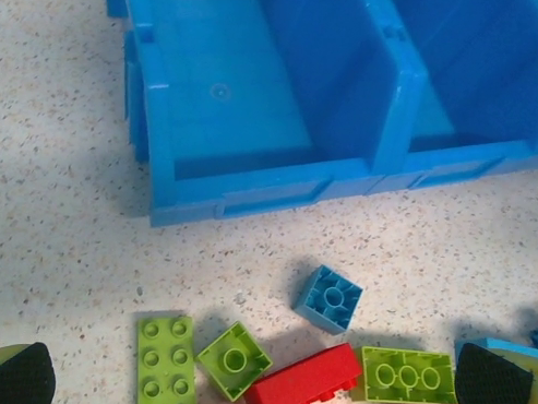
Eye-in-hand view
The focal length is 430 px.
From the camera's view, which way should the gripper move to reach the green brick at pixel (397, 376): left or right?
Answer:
right
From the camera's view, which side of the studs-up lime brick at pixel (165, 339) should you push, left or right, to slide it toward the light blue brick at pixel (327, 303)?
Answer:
left
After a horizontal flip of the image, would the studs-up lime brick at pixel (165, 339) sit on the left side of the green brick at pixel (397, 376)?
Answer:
no
